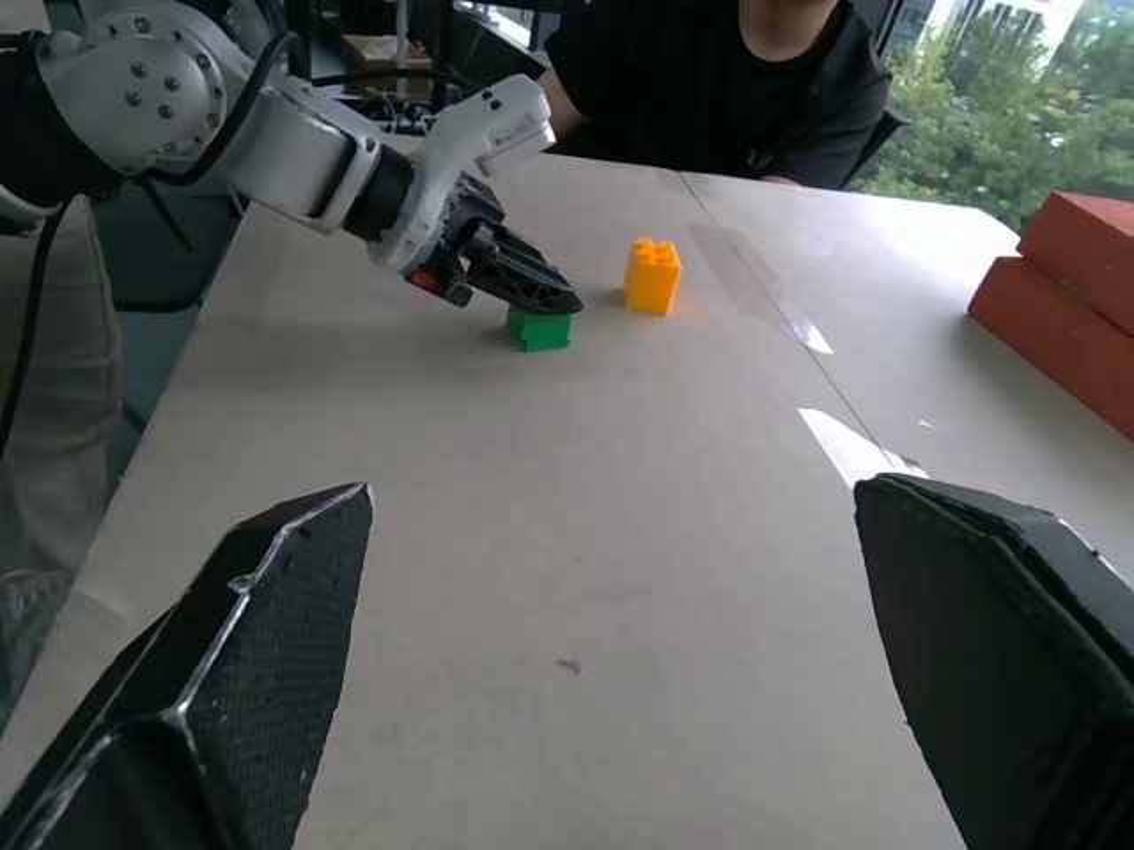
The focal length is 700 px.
Q: As the camera sees it, how much left or right, up or down, and forward or back does the small yellow studded plastic block seen at x=656, y=264 need to travel to get to the green cube seen at x=537, y=332?
A: Left 77 millimeters, down 52 millimeters, back 52 millimeters.
Q: Is the small yellow studded plastic block seen at x=656, y=264 wider than 53 millimeters across? Answer yes or no.
A: No.
